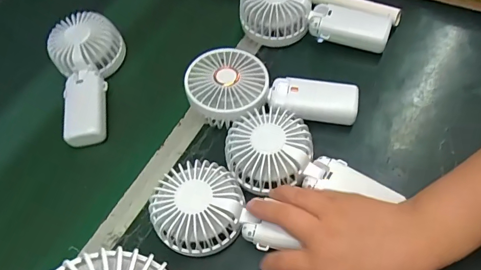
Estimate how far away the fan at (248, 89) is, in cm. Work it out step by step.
Opposite edges: (184, 87), (358, 88)
True size ≈ 19.2 cm
Size in pixels = √((358 - 184)² + (88 - 87)²) = 174 px
Focal length ≈ 380 px
Depth = focal length × true size / size in pixels = 380 × 19.2 / 174 = 41.9 cm
